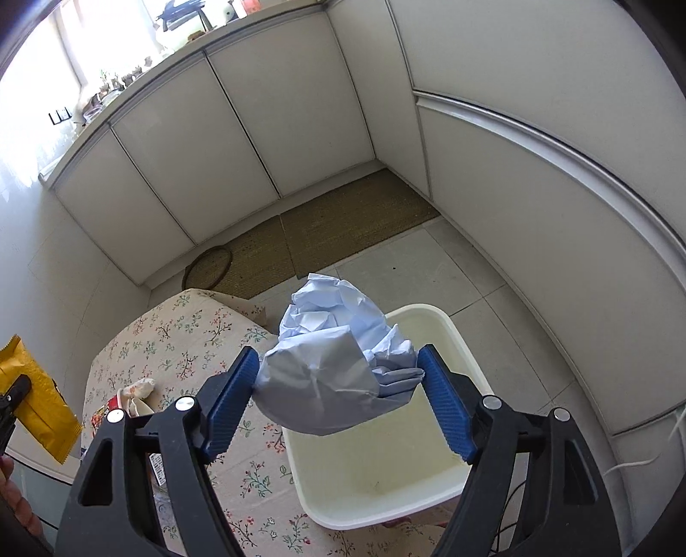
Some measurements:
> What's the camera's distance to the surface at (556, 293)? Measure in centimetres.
Around 32.7 centimeters
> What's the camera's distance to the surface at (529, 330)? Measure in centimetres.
Around 46.8 centimeters
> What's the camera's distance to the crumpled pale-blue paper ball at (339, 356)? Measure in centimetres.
Around 9.1 centimeters
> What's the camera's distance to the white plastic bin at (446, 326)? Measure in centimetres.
Around 28.2 centimeters
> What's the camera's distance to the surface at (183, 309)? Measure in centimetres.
Around 45.4 centimeters
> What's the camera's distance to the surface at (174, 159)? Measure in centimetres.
Around 70.5 centimeters
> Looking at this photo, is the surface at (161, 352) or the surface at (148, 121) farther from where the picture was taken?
The surface at (148, 121)
